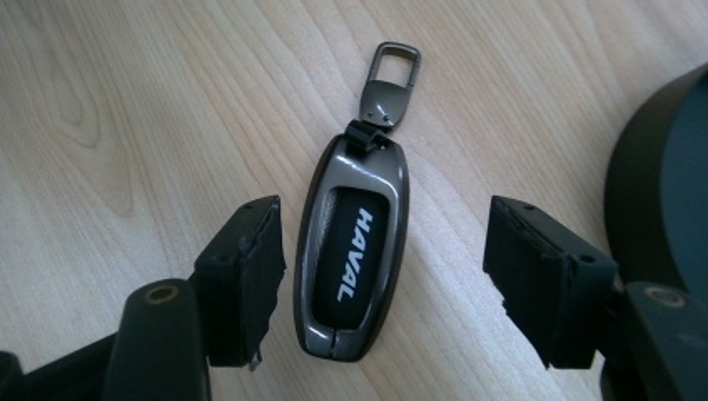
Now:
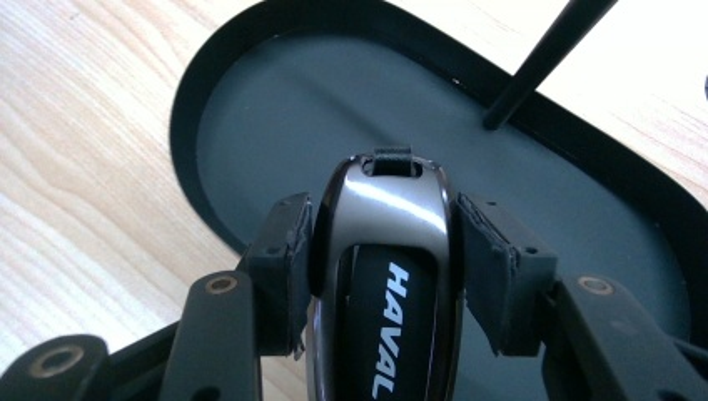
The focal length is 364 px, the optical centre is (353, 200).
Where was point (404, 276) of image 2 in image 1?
moved
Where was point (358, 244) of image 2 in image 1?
moved
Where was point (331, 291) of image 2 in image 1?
moved
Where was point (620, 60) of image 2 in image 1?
out of view
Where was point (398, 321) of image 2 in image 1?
moved
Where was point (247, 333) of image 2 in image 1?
on the gripper
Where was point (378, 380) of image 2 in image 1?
moved
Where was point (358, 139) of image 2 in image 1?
out of view
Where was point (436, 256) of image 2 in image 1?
moved
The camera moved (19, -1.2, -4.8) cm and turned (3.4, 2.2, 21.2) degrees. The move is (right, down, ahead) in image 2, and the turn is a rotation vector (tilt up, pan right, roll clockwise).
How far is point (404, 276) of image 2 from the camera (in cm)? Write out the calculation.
Same point in image 1: it moved, so can't triangulate
Depth by eye ≈ 8.2 cm
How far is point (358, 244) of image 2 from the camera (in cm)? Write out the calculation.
Same point in image 1: it moved, so can't triangulate
Depth by eye ≈ 8.5 cm
